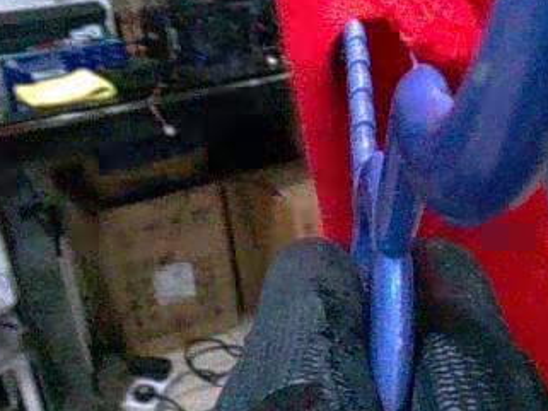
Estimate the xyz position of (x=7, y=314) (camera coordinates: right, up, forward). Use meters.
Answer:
(-0.482, -0.199, 1.272)

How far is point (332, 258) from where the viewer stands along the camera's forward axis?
0.083 meters

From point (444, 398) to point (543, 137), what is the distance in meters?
0.026

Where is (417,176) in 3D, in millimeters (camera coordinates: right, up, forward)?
(12, 3, 60)

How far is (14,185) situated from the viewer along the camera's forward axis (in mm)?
1154

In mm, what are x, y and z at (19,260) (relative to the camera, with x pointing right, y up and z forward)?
(-427, -92, 1180)

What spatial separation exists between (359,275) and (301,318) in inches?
0.58

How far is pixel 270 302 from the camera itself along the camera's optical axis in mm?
77

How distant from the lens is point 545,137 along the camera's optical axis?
5.5 centimetres

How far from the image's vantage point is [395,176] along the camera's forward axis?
0.070m

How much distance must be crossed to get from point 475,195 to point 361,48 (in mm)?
75

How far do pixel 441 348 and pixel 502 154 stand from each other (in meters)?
0.023

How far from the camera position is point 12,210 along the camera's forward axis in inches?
45.70

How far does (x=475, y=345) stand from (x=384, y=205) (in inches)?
0.70

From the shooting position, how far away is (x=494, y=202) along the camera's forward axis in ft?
0.186

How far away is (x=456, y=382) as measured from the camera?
6.4 cm

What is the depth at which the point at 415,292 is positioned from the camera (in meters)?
0.076
